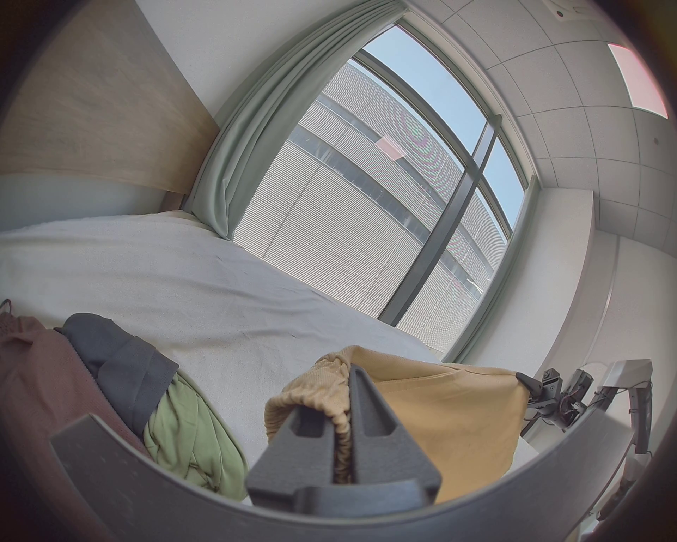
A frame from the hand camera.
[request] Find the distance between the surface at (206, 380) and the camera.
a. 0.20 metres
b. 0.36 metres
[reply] a.
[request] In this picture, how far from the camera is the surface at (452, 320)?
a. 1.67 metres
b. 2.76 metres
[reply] a.
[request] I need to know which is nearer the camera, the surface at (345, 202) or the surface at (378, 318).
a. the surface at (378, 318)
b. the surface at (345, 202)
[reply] b.
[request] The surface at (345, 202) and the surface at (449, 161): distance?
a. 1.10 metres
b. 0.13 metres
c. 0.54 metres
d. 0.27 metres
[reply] a.
